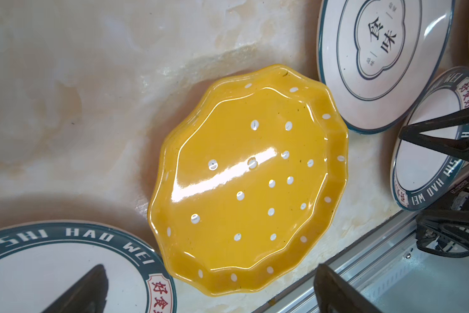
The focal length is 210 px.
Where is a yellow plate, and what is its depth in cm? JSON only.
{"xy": [254, 172], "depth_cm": 19.8}
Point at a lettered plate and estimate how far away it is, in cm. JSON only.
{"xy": [387, 8], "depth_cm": 21.1}
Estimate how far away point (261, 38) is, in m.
0.173
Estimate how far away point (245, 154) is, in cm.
18.9
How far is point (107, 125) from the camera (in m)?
0.148
